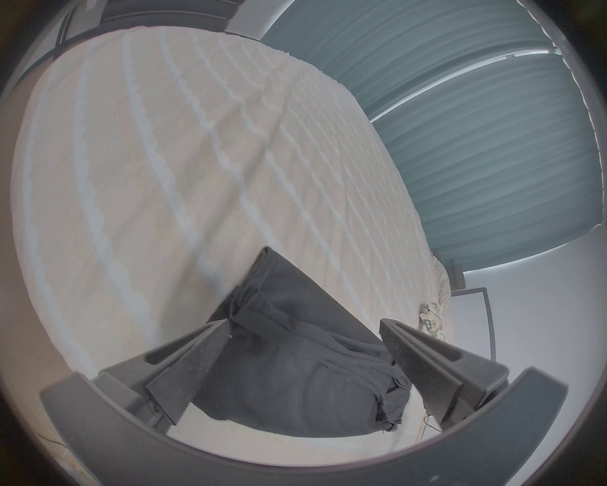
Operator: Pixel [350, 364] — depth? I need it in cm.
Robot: Pixel [350, 364] sits about 23.3 cm away.
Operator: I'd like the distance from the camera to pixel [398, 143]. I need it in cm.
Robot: Maybe 119.8 cm.
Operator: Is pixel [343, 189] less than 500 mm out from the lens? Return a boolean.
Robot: true
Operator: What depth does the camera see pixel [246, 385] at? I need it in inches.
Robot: 5.0 in or so.
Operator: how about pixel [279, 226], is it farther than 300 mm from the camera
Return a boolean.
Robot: false
